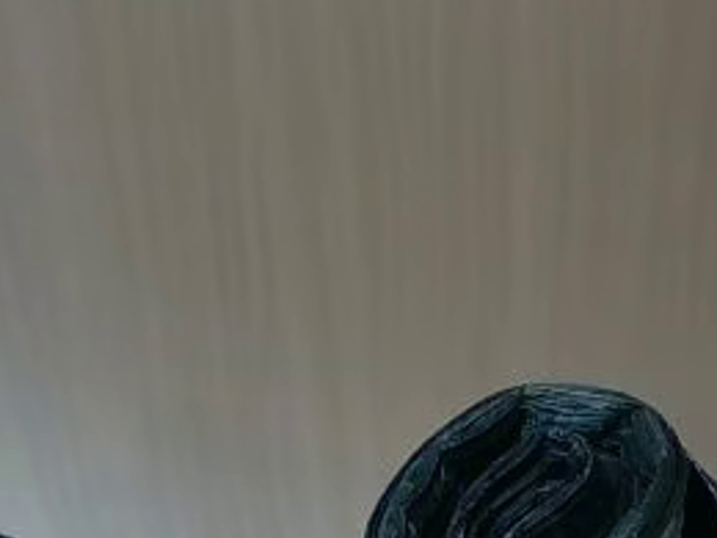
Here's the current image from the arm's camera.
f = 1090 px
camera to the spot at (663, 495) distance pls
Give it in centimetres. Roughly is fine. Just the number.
12
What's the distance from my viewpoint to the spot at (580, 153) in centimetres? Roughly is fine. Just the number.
43
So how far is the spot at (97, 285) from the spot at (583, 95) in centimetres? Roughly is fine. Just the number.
24
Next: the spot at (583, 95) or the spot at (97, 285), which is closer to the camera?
spot at (583, 95)
